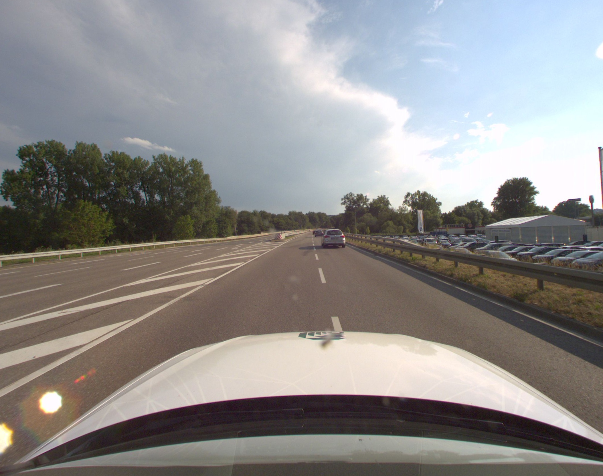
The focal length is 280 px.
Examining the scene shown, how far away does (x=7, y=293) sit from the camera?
8.67 m

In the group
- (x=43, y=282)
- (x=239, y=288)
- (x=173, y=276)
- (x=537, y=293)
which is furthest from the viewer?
(x=43, y=282)

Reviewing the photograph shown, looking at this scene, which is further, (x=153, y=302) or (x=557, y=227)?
(x=557, y=227)

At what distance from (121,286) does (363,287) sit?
22.5 ft

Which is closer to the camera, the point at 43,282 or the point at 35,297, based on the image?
the point at 35,297

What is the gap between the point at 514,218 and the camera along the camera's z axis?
52.5 meters

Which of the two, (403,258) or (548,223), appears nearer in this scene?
(403,258)

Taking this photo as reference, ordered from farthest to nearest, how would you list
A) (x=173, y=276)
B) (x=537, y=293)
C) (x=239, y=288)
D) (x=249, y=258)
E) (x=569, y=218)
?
(x=569, y=218)
(x=249, y=258)
(x=173, y=276)
(x=239, y=288)
(x=537, y=293)

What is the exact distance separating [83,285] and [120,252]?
2325cm

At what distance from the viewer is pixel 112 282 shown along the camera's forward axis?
938cm

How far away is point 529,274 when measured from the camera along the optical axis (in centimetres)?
538

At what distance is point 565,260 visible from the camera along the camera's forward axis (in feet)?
21.9

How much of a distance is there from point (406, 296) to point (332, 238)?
14405 mm

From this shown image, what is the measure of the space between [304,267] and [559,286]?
7.78 m

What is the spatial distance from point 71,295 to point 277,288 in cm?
530

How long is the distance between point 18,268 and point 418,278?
2421 centimetres

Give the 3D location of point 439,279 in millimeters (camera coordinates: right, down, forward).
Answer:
(4070, 1193, 7996)

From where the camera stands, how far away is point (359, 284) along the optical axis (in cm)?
755

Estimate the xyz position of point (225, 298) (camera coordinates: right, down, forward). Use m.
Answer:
(-1.72, 1.34, 6.50)

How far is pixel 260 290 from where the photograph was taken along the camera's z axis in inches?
279

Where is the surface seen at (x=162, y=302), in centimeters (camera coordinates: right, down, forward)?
(-296, 136, 619)

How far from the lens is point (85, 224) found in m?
42.4

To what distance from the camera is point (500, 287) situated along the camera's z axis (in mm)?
5943
